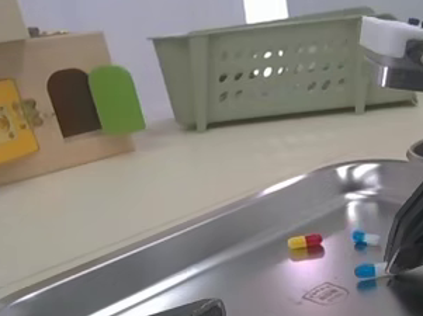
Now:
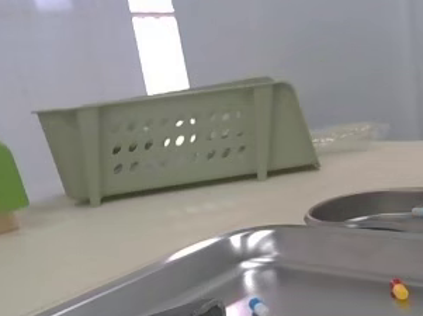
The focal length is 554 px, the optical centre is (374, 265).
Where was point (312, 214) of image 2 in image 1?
[414, 150]
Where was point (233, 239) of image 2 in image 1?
[339, 170]
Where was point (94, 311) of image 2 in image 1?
[213, 231]
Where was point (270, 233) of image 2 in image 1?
[375, 167]
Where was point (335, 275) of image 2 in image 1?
out of view
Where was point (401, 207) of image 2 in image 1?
out of view
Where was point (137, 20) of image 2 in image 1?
out of view
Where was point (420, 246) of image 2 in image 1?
out of view
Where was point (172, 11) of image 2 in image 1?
out of view
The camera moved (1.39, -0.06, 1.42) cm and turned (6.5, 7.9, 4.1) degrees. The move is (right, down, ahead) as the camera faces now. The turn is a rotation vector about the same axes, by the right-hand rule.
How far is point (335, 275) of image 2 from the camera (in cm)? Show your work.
Match in image 1: out of view, so can't triangulate
Depth by eye ≈ 37.6 cm
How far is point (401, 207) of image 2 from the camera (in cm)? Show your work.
Match in image 1: out of view, so can't triangulate
Depth by eye ≈ 47.6 cm
